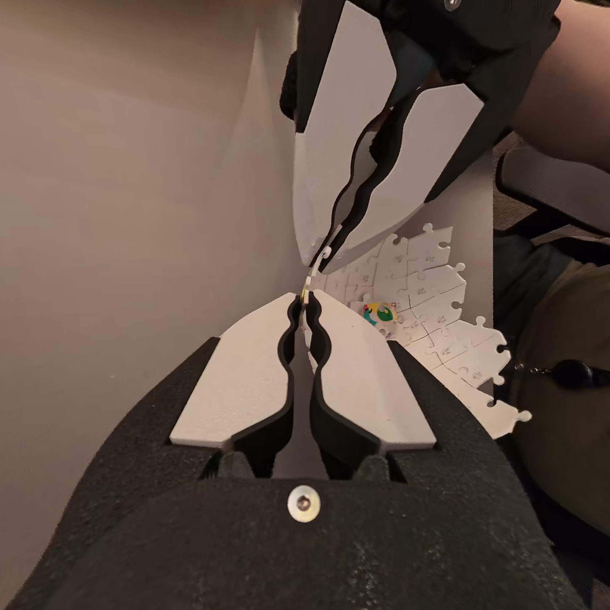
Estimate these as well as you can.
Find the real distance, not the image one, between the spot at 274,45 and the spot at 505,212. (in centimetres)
125.8 cm
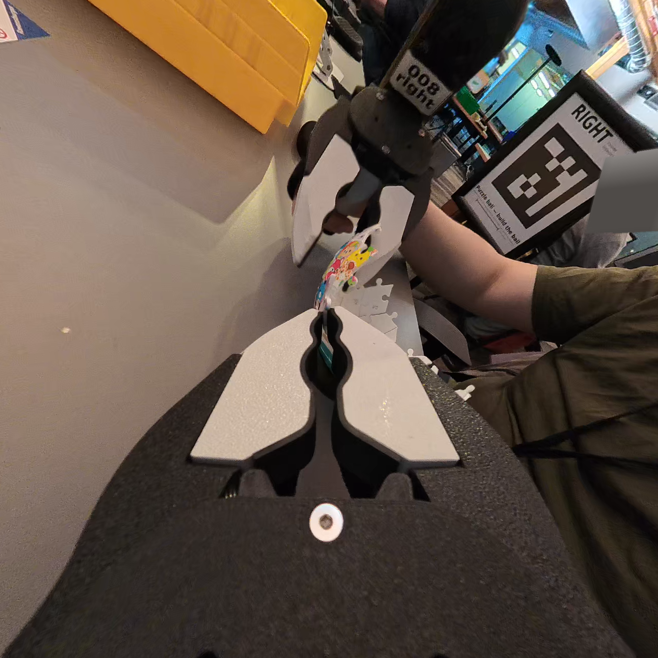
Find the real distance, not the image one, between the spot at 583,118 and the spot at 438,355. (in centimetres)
55.6 cm
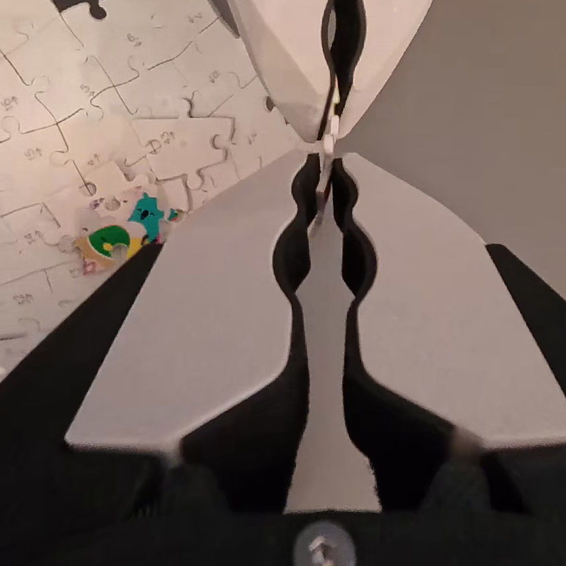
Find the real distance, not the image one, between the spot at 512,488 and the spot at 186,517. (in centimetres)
3.6 cm
